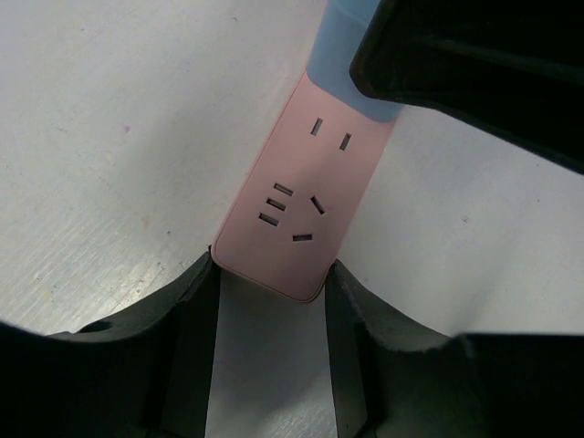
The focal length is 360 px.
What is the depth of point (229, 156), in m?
0.160
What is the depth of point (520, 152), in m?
0.188
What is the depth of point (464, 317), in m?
0.171
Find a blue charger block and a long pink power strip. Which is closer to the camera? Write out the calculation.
Blue charger block: at (345, 22), depth ≈ 10.6 cm
Long pink power strip: at (285, 227), depth ≈ 13.3 cm
Depths: 10.6 < 13.3
Closer to the camera: blue charger block
